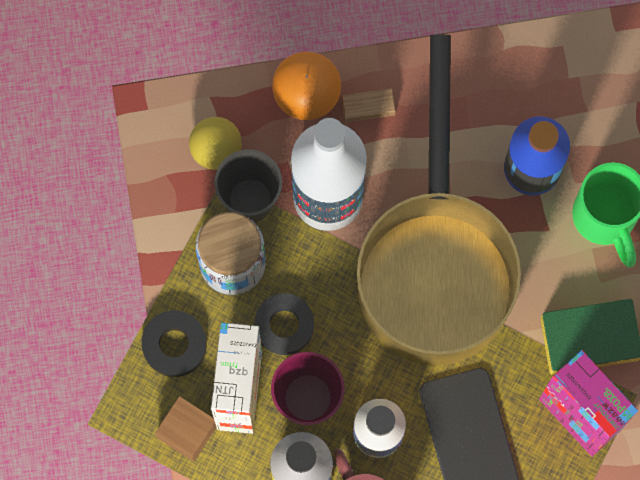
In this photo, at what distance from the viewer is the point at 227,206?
2.910 m

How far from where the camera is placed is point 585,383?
278.9cm

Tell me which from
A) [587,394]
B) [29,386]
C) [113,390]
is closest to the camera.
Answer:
[587,394]

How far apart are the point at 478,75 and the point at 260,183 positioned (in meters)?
0.266

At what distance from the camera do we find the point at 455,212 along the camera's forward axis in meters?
2.969

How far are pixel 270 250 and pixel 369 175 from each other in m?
0.135

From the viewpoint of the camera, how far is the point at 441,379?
2960 millimetres

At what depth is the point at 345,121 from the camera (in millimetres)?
3015

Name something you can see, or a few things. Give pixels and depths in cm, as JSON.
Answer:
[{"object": "ball", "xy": [214, 141], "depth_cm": 295.9}]

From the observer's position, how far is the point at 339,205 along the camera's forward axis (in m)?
2.873

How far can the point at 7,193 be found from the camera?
12.238 ft

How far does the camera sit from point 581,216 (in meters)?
2.939

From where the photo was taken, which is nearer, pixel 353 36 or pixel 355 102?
pixel 355 102

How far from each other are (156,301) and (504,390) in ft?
1.258

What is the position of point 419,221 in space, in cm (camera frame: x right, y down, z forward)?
(10.7, -2.0, 299.6)

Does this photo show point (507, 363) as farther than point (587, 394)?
Yes

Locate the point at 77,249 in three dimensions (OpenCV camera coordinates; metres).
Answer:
(-0.323, 0.013, 3.716)

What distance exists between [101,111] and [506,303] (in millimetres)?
947
